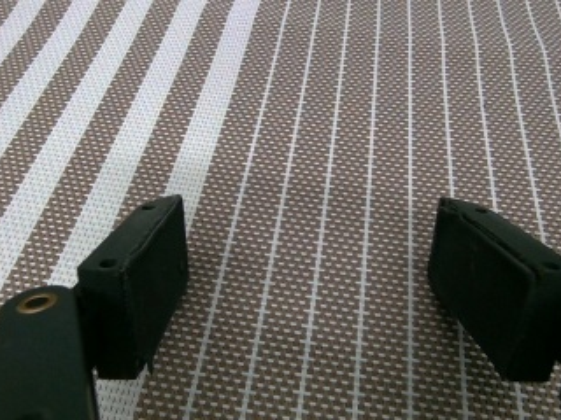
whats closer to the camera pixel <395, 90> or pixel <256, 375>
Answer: pixel <256, 375>
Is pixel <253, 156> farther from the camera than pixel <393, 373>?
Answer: Yes.
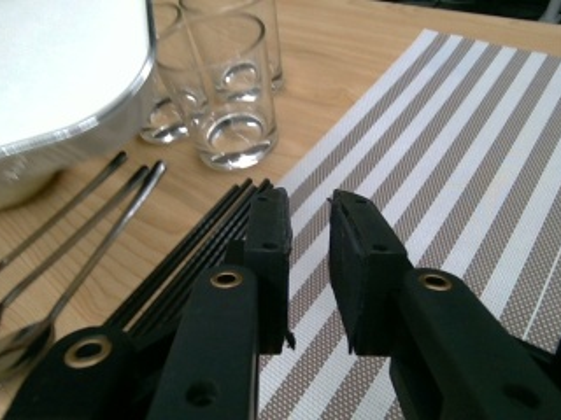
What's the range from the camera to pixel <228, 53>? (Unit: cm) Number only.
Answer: 27.7
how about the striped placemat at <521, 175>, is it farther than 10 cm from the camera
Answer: Yes.
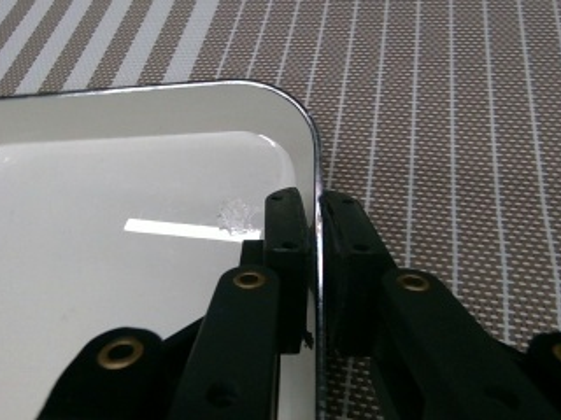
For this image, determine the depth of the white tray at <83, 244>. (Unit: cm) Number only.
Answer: 11.3
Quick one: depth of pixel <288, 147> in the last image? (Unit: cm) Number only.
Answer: 12.0
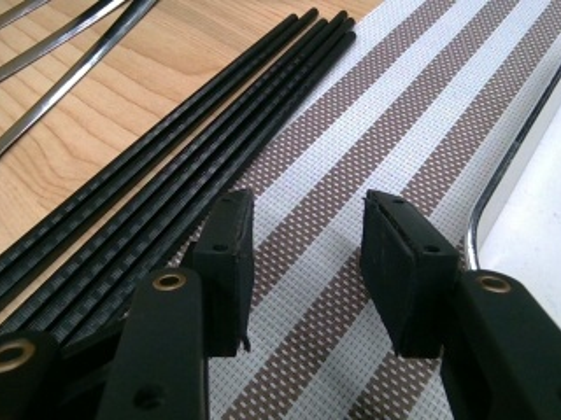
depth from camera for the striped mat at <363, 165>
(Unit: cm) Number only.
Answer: 12.9
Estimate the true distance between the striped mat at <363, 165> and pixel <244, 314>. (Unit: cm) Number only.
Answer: 7.2
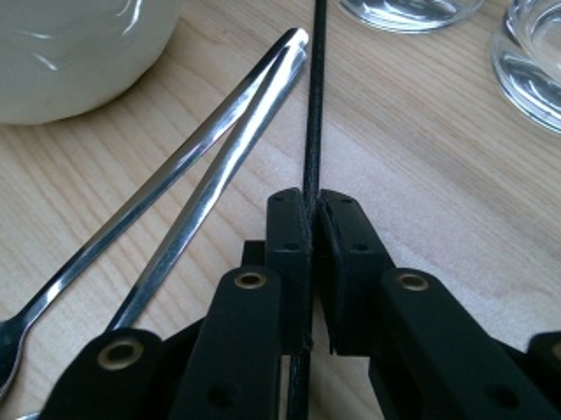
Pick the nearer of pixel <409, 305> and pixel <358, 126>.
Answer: pixel <409, 305>
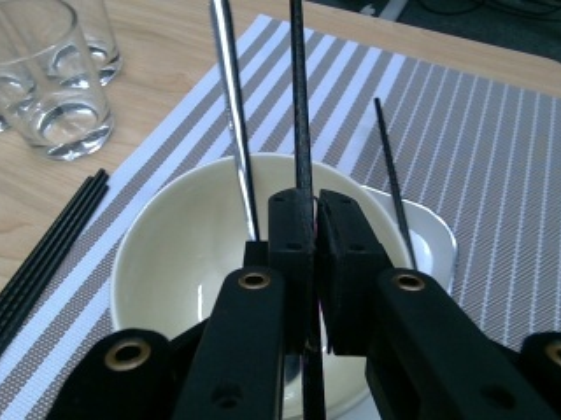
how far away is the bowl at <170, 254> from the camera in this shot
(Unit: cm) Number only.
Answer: 18.5
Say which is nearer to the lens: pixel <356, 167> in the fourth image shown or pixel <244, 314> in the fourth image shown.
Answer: pixel <244, 314> in the fourth image shown
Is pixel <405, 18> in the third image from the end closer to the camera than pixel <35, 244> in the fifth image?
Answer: No.
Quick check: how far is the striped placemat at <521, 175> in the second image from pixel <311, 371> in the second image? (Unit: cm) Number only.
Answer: 17.5
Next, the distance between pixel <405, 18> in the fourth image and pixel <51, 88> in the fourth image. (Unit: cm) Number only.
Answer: 15.2
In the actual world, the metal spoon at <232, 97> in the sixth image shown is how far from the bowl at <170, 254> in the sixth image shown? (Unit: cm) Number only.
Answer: 8.1
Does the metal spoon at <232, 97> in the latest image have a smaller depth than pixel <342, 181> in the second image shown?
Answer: Yes.
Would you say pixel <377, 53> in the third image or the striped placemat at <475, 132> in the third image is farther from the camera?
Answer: pixel <377, 53> in the third image
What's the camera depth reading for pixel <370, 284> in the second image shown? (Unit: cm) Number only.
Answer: 7.5
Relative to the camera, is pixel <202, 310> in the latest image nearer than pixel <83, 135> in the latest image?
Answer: Yes.
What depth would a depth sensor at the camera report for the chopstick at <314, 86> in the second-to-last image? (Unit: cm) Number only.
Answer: 13.4
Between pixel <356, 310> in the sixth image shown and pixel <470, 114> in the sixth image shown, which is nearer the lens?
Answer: pixel <356, 310> in the sixth image shown
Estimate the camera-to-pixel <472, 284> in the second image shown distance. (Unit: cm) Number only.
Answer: 19.6
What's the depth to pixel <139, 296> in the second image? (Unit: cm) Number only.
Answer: 22.1
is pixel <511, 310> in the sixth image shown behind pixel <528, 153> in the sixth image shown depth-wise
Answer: No.
